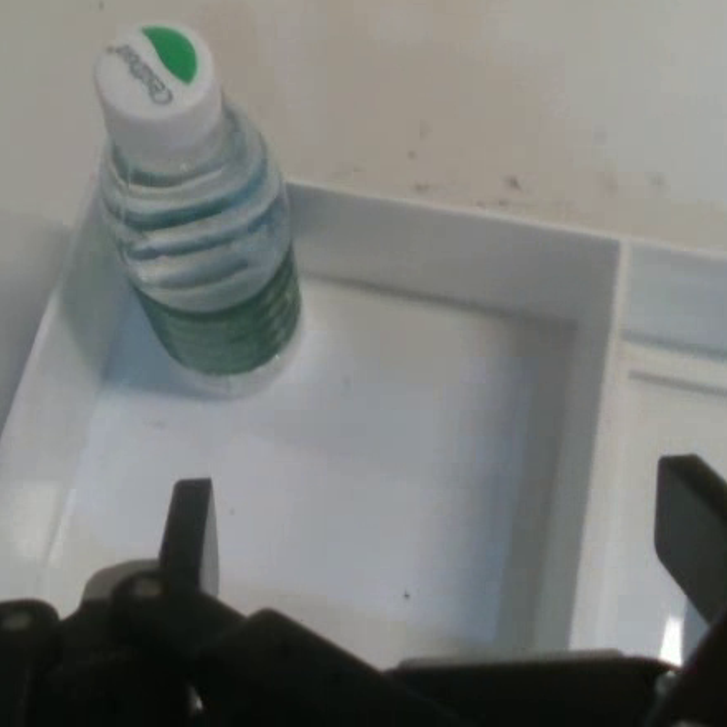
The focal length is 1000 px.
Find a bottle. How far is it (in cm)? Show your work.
Location: (190, 185)
Edge pixels: (115, 240), (280, 174)
Size in the image = √((280 − 115)² + (240 − 174)²) = 178 px
Physical size ≈ 5.6 cm
Distance from the camera = focal length × physical size / size in the image = 1000 × 5.6 / 178 = 31.5 cm
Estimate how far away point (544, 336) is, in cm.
42.0
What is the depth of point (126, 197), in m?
0.294
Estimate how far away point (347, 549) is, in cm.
39.3
